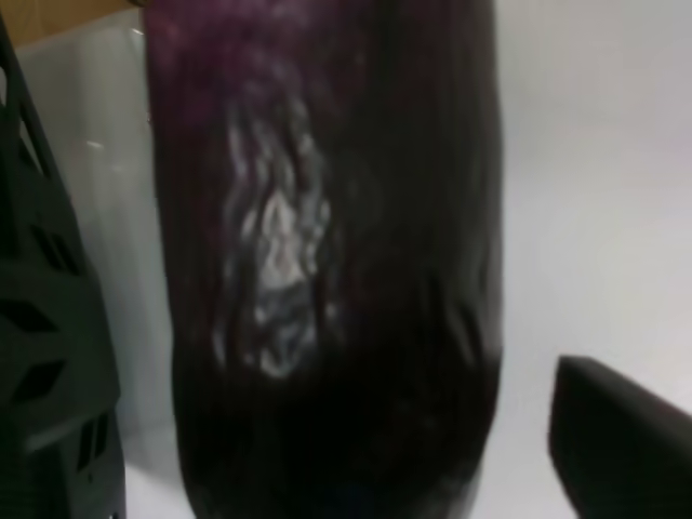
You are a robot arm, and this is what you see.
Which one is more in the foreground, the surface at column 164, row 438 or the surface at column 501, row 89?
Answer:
The surface at column 501, row 89, by the look of it.
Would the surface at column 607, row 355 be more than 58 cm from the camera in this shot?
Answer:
no
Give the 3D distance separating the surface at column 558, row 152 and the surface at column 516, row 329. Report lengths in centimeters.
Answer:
6.6 cm or so.
